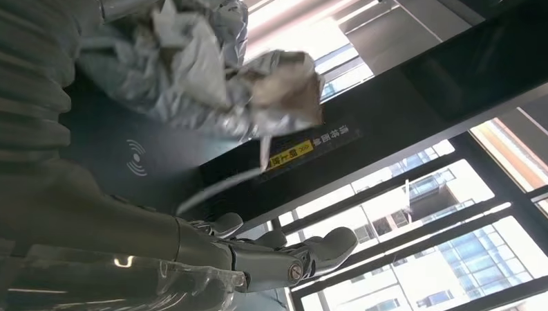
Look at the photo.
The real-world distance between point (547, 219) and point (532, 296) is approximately 61 cm.
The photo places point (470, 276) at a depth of 247 cm.
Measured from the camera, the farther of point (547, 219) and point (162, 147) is point (547, 219).
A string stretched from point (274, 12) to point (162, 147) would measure 401 cm.
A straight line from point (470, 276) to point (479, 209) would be 59 cm long.
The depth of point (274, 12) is 400 cm.
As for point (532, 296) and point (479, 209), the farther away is point (479, 209).
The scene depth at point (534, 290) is 220 cm.
